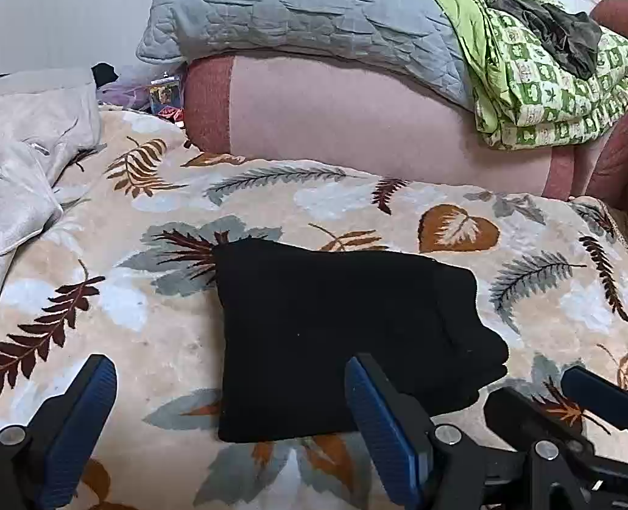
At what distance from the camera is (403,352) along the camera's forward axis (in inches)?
10.24

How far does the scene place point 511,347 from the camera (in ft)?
1.078

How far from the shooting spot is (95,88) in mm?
617

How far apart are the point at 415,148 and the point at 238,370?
1.745 ft

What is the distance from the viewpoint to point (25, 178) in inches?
13.99

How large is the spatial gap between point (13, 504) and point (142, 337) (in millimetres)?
239

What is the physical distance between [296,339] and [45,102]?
0.687m

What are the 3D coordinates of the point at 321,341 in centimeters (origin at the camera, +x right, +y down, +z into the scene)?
(0.6, 5.8, 24.9)

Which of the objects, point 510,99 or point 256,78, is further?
point 256,78

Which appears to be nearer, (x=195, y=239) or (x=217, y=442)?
(x=217, y=442)

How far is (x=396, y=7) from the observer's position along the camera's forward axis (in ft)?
1.712

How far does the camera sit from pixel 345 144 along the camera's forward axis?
0.629m

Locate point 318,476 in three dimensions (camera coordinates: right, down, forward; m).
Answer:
(0.010, 0.143, 0.215)

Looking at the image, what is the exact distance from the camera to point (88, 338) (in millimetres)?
247

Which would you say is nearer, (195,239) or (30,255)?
(30,255)

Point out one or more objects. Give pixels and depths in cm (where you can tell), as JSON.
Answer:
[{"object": "green patterned quilt", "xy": [547, 86]}, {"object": "leaf-patterned blanket", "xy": [187, 500], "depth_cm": 18.2}, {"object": "pink bolster", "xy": [370, 116], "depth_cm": 61.0}, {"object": "black pants", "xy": [340, 329], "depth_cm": 26.0}]

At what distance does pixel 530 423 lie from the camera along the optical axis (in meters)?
0.113

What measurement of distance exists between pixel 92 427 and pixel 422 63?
0.649 m
